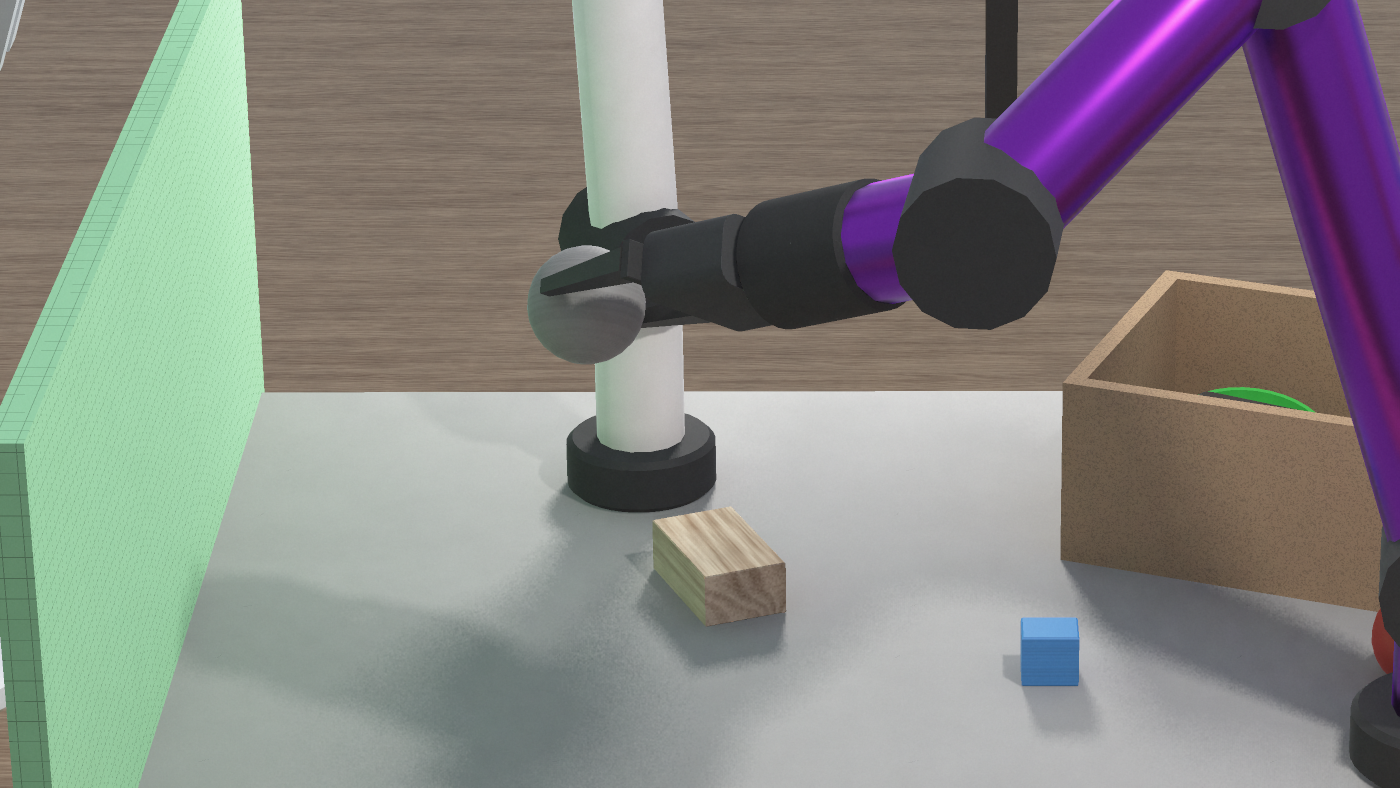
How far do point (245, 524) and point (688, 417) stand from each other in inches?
11.67

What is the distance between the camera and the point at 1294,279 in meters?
5.71

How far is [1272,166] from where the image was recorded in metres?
6.08

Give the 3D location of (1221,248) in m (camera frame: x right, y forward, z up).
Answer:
(0.651, 5.815, 0.182)

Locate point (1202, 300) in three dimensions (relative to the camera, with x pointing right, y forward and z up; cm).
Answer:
(32.5, 301.1, 6.0)

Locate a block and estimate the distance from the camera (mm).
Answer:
(1049,652), 2736 mm

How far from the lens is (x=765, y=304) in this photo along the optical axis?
8.176ft

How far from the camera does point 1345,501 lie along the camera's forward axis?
2.81 meters

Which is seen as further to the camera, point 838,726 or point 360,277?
point 360,277

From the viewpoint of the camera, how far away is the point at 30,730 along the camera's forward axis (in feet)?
7.76

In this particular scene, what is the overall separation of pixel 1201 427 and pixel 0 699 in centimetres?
127.6

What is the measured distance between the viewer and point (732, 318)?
100.63 inches

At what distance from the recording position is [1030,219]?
7.773 feet

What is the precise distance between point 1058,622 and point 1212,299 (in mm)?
344

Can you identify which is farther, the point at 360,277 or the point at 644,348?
the point at 360,277

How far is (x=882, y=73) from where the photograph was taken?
644.4 cm

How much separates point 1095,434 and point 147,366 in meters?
0.59

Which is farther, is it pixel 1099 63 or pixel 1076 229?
pixel 1076 229
